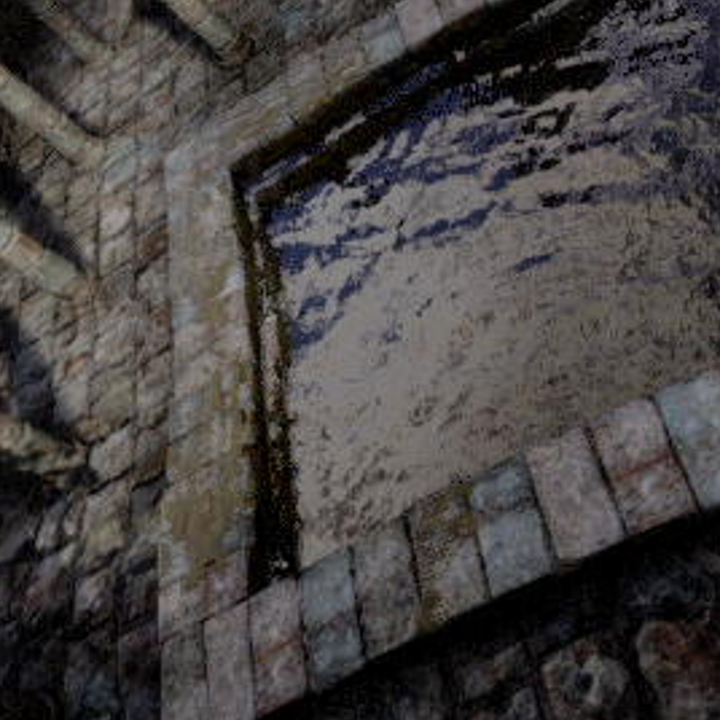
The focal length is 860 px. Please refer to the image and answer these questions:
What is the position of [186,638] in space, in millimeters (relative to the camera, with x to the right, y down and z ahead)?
(-1730, 2914, 9721)

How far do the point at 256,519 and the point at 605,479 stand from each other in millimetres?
4342

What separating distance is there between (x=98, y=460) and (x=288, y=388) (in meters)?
3.09

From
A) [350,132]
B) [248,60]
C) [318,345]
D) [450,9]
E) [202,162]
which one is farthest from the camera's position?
[248,60]

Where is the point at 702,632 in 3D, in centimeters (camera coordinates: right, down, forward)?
(276, 220, 664)

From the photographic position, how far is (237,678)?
29.8 feet

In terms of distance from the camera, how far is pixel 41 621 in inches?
464

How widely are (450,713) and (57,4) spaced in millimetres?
16503

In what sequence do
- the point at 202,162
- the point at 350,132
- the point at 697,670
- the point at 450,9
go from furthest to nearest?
the point at 202,162, the point at 350,132, the point at 450,9, the point at 697,670

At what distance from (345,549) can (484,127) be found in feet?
19.9

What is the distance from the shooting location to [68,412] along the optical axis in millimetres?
13729

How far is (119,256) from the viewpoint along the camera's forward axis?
49.2 feet

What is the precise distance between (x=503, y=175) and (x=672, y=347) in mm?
3744

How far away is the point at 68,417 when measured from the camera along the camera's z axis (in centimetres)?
1366

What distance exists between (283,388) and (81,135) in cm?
797

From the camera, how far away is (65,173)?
17.6 meters

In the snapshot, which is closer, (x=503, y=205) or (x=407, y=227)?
(x=503, y=205)

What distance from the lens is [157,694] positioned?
33.0 feet

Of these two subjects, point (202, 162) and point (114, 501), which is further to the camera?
point (202, 162)

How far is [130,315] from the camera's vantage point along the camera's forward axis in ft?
46.0

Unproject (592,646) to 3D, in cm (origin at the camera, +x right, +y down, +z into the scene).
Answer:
(199, 241, 714)

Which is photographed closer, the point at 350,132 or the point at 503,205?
the point at 503,205

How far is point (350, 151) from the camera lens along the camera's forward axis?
13173mm
